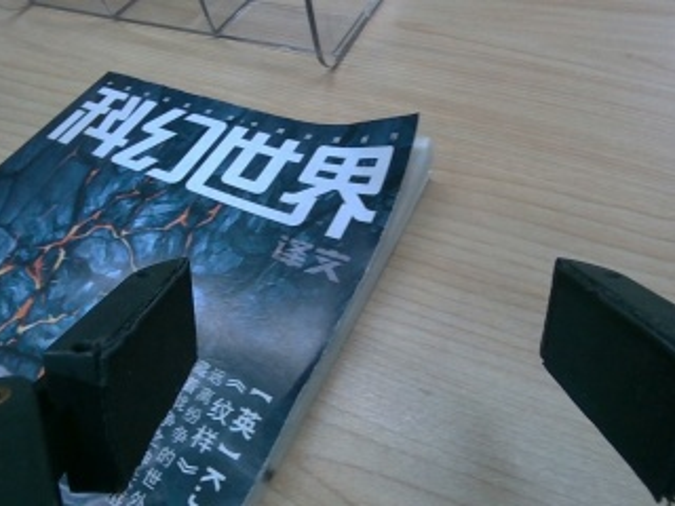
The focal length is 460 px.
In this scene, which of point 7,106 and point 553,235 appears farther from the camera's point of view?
point 7,106

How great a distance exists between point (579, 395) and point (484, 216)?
0.102 meters

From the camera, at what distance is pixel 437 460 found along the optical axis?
5.22 inches

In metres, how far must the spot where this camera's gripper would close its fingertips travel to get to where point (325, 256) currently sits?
0.047

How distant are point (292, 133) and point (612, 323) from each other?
0.151m

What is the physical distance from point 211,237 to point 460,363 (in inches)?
3.90

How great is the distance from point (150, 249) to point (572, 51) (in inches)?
8.57

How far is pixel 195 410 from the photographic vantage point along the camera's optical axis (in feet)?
0.445

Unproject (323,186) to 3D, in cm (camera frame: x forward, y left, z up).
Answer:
(17.6, 0.5, 2.5)

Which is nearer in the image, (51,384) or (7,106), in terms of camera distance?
(51,384)

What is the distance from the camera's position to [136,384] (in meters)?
0.071

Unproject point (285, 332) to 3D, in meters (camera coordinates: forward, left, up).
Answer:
(0.145, 0.016, -0.025)

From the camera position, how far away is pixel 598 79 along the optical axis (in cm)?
21.5

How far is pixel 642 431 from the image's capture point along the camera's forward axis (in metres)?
0.071

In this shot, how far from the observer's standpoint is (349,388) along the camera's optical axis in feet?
0.481

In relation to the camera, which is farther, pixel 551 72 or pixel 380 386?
pixel 551 72

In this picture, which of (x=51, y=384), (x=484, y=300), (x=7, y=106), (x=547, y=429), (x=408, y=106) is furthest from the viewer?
(x=7, y=106)

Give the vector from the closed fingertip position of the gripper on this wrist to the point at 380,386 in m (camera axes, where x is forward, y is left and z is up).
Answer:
(0.034, -0.007, -0.036)

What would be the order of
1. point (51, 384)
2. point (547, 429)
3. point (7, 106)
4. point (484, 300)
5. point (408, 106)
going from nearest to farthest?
1. point (51, 384)
2. point (547, 429)
3. point (484, 300)
4. point (408, 106)
5. point (7, 106)

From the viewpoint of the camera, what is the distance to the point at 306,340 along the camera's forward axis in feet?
0.467

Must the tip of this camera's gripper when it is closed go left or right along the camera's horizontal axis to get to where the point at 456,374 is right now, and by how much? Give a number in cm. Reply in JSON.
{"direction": "right", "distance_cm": 3.1}

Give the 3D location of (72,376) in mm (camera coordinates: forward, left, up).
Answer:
(62, 36, -17)

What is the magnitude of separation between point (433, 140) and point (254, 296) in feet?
0.351

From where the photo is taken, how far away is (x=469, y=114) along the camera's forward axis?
0.688ft

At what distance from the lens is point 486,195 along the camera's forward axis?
18.4cm

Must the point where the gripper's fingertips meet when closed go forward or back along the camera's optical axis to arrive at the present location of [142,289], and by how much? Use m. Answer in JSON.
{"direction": "back", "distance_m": 0.032}

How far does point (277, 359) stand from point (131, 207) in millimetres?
94
